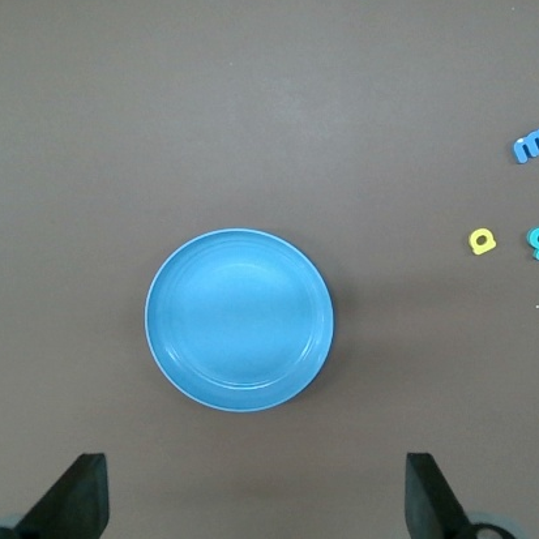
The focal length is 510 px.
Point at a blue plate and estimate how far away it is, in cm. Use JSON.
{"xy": [238, 316], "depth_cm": 54.6}
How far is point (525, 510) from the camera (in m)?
0.580
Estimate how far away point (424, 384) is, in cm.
55.9
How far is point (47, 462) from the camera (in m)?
0.584
